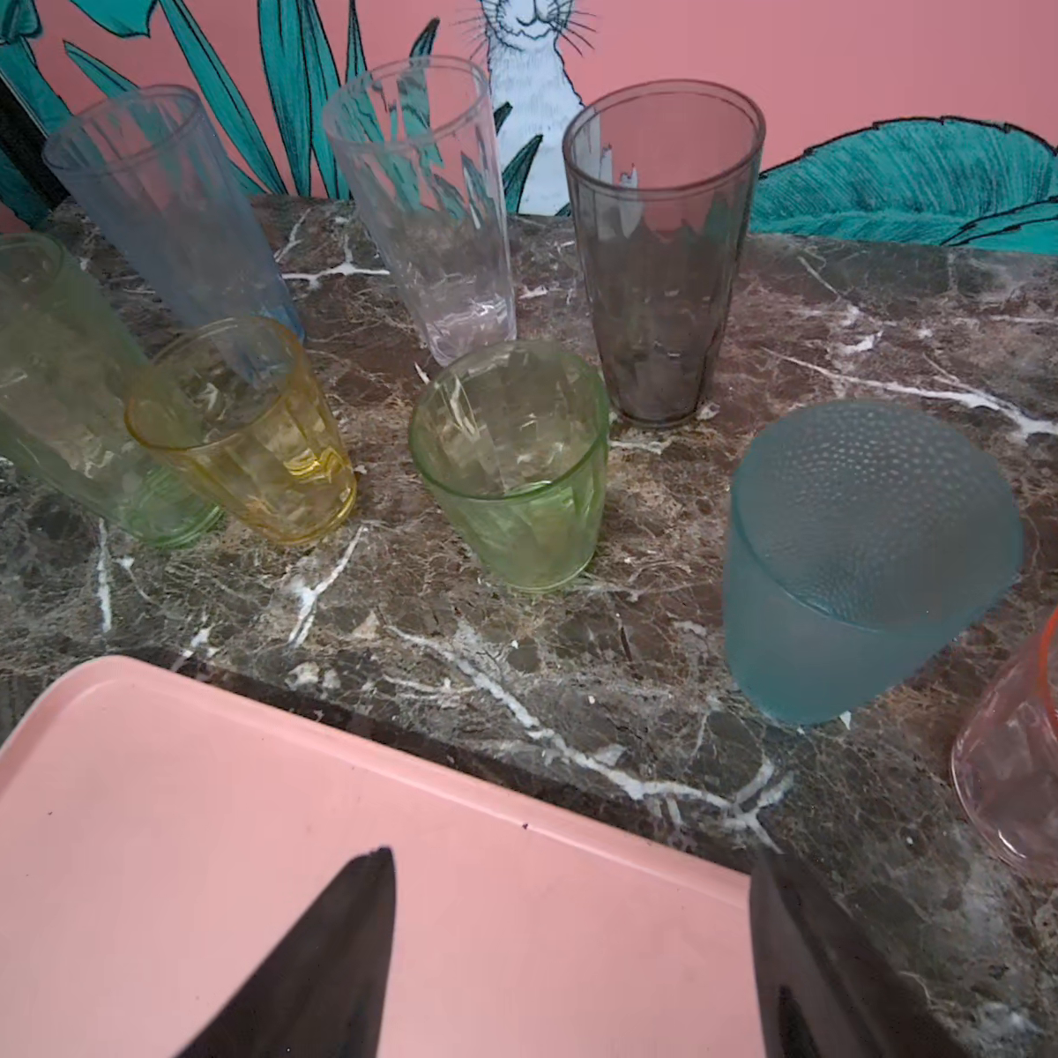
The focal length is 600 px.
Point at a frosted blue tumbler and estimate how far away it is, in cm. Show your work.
Position in the image: (207, 273)
Endpoints: (126, 257), (246, 198)
Size in the image = √((246 − 126)² + (257 − 198)²) = 134 px
Physical size ≈ 7.2 cm
Depth = focal length × physical size / size in the image = 600 × 7.2 / 134 = 32.2 cm
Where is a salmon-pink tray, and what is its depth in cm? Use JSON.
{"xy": [166, 813], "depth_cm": 26.8}
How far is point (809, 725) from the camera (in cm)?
25.6
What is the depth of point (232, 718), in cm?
28.6
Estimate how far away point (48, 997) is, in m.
0.24
